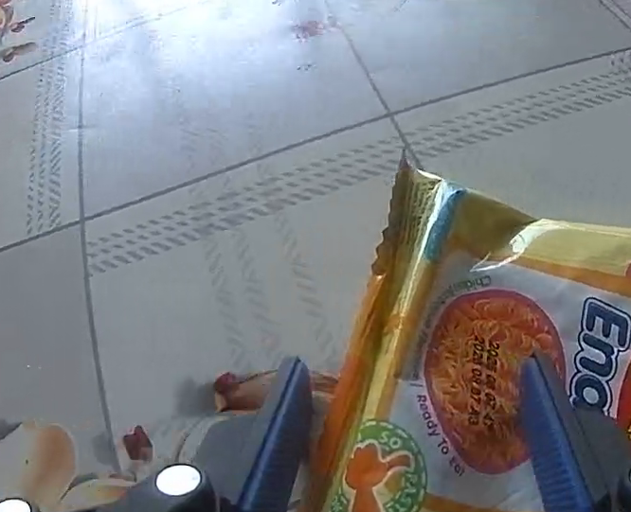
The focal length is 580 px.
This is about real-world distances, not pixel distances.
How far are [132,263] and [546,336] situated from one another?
0.360 feet

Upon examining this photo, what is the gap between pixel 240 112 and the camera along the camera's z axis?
18.3 centimetres

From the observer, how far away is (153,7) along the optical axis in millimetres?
227

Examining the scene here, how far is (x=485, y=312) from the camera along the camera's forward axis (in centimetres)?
11.2

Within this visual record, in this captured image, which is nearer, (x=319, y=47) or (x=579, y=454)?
(x=579, y=454)

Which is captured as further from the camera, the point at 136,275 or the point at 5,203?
the point at 5,203

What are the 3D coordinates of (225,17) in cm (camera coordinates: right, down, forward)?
(-3.8, -9.2, 21.4)

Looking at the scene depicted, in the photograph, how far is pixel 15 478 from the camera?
0.128 metres

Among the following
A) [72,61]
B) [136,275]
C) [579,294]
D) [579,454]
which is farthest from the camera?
[72,61]

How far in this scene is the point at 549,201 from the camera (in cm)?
14.7

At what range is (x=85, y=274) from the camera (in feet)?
0.519

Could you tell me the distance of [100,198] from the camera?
17.3 centimetres

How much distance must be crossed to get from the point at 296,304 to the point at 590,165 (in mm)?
92

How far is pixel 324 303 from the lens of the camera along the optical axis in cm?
14.3

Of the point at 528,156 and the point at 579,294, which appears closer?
the point at 579,294

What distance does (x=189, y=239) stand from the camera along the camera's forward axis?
6.26 inches

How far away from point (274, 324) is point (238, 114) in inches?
2.95

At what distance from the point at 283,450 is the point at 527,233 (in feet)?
0.219

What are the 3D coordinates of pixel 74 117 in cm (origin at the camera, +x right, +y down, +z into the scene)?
(-8.9, -4.8, 19.6)

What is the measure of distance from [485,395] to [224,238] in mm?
82

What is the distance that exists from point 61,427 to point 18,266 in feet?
0.182

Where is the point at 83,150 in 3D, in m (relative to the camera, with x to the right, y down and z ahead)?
(-0.080, -0.034, 0.186)

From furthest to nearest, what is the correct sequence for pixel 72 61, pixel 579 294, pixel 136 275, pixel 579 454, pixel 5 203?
pixel 72 61, pixel 5 203, pixel 136 275, pixel 579 294, pixel 579 454
